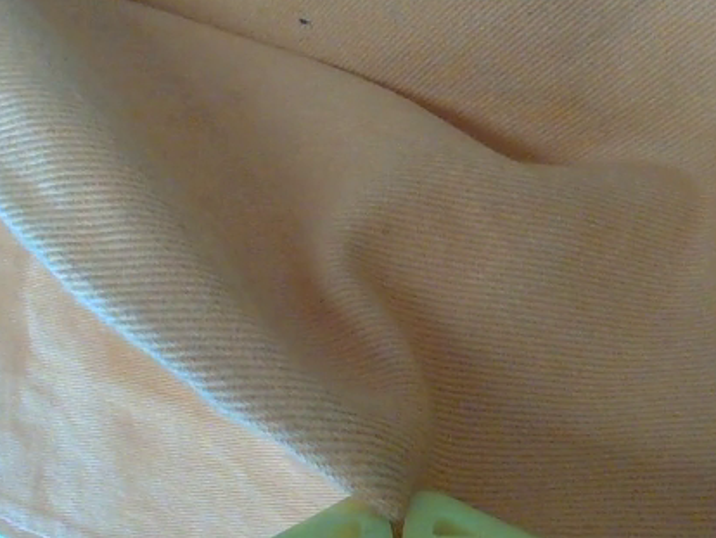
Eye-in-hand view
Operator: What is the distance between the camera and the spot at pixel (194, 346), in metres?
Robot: 0.116
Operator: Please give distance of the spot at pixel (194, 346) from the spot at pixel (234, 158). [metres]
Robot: 0.077
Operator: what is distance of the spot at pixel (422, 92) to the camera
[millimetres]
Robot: 190
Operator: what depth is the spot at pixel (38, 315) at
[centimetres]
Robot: 24.9
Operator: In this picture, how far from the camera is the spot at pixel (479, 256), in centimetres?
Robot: 17.0
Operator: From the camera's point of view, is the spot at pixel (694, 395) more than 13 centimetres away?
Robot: yes
